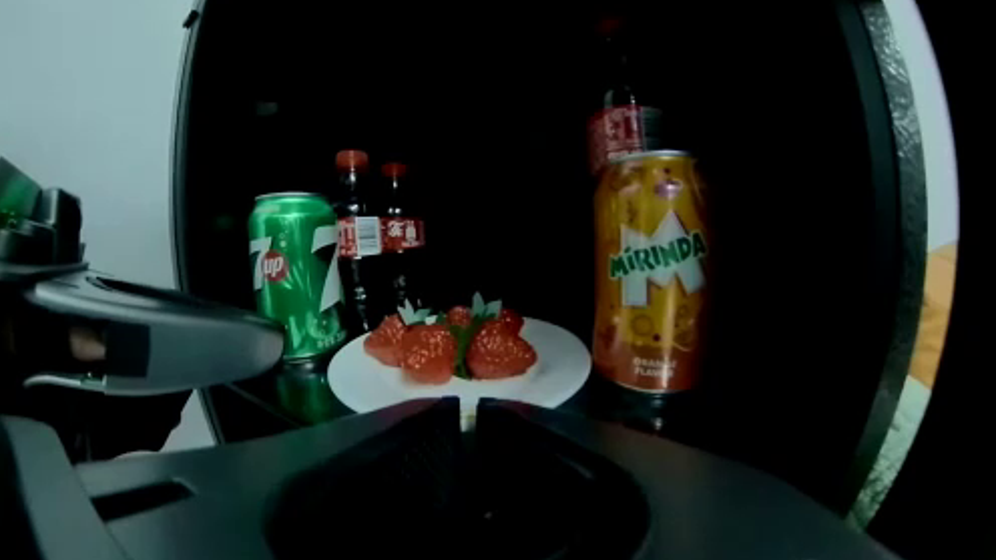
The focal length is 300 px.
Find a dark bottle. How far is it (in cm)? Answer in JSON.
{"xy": [356, 215], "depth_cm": 24.1}
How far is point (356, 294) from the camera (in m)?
0.235
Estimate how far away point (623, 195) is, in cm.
12.4
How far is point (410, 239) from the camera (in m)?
0.294
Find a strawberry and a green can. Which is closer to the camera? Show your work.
Strawberry: at (499, 356), depth: about 14.1 cm
Green can: at (290, 227), depth: about 17.8 cm
Comparison: 14.1 < 17.8
Closer to the camera: strawberry
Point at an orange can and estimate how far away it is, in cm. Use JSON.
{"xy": [651, 201], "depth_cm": 11.5}
